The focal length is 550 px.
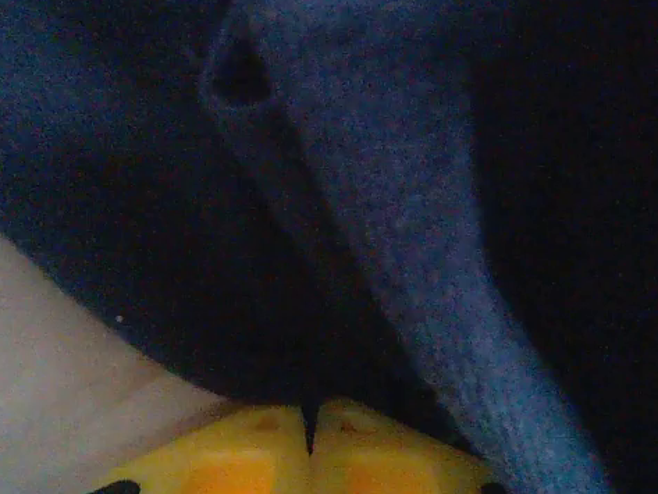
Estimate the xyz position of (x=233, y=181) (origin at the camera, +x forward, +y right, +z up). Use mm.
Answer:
(66, -12, 8)

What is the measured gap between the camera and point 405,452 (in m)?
0.073

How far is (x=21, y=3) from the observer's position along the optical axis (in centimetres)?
5.2

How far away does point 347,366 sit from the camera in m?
0.082

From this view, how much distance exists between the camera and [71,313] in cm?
6.5

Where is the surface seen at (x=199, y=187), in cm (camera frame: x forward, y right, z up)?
(6.5, -1.6, 0.7)

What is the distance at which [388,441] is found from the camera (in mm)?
75

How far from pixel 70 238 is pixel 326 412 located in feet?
0.147

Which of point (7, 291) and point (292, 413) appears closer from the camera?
point (7, 291)

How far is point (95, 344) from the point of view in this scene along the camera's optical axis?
0.224 feet

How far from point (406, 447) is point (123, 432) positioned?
0.038 meters

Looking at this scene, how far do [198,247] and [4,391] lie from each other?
27 millimetres

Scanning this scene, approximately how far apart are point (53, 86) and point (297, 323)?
0.043 metres

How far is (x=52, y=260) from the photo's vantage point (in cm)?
6.0

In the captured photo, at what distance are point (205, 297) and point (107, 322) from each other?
0.041 ft

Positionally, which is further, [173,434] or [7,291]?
[173,434]

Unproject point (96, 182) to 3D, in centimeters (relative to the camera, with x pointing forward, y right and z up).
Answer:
(6.0, -2.6, 0.7)

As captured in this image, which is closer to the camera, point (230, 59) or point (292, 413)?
point (230, 59)

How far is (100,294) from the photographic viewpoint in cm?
6.5

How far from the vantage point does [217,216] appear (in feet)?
0.220

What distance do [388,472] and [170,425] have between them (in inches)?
1.24
